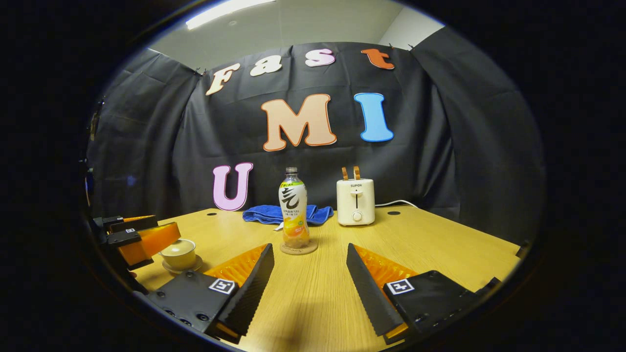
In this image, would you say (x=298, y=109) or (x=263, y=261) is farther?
(x=298, y=109)

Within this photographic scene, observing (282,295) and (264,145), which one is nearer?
(282,295)

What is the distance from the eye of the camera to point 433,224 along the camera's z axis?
1.270 ft

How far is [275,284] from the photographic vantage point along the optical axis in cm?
20.2

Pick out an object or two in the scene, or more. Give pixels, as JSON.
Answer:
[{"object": "water bottle", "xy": [293, 209]}]

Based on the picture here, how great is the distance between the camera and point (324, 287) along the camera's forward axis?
0.19m

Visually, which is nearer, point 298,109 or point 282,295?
point 282,295

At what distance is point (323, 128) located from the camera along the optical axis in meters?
0.74

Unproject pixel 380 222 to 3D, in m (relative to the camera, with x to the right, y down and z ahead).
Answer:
(0.236, 0.171, 0.503)

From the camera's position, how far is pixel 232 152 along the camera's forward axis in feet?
2.77

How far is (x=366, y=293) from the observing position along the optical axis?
0.249ft

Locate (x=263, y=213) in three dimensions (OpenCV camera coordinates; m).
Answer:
(-0.205, 0.158, 0.600)

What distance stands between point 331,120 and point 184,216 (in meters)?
0.94

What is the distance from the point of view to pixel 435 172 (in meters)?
0.69

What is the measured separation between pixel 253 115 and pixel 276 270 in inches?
33.56

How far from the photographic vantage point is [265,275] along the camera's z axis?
104 millimetres

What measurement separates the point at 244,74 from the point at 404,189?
1.32m

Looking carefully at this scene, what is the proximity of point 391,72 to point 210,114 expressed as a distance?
1.27 metres
